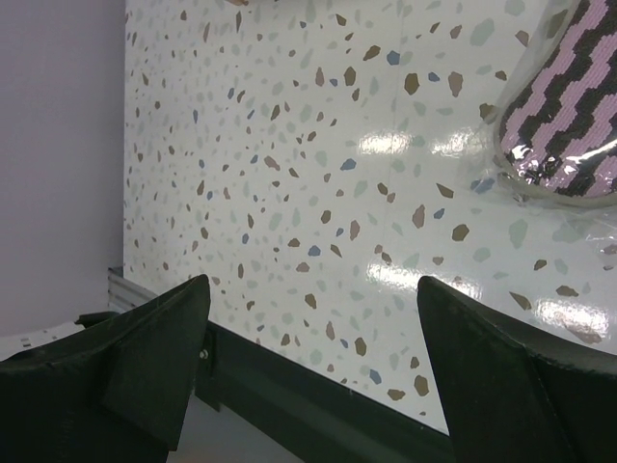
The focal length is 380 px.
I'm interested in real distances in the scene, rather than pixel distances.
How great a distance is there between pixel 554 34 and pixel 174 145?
1.719ft

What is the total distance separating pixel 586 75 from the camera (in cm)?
20.9

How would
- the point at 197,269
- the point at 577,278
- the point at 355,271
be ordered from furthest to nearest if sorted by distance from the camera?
1. the point at 197,269
2. the point at 355,271
3. the point at 577,278

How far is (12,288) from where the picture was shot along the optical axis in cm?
67.3

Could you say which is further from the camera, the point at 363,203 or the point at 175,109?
the point at 175,109

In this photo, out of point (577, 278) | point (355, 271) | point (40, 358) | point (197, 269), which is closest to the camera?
point (40, 358)

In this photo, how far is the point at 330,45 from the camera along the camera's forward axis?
394 millimetres

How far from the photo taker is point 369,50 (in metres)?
0.364

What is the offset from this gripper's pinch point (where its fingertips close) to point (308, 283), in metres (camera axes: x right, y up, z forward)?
(-0.008, -0.034, 0.284)

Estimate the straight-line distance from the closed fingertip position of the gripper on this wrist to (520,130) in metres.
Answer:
0.174

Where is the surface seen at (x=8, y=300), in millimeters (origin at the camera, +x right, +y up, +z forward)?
(-552, -113, 671)

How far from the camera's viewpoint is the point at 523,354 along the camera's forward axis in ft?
0.240

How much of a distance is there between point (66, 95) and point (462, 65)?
704 mm

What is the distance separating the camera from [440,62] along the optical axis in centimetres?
32.0

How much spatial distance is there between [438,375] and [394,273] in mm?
240

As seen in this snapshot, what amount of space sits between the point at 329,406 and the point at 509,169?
0.309 meters

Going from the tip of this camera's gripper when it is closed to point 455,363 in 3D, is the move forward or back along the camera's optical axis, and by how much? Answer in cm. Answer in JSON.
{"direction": "back", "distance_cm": 4.2}

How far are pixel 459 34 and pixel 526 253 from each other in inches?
7.28

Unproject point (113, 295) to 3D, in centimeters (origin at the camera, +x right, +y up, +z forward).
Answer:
(-42.5, -12.2, 78.8)

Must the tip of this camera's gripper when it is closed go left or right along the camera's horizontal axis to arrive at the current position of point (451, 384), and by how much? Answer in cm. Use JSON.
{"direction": "right", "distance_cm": 4.1}

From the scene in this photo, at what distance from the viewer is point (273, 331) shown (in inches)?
18.74

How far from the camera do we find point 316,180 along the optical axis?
0.416 metres

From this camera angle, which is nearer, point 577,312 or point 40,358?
point 40,358

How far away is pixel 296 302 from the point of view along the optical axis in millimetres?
447

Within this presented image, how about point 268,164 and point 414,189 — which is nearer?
point 414,189

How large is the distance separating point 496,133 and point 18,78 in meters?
0.759

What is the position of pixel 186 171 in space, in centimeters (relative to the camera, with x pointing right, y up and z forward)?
(-20.1, 10.3, 58.8)
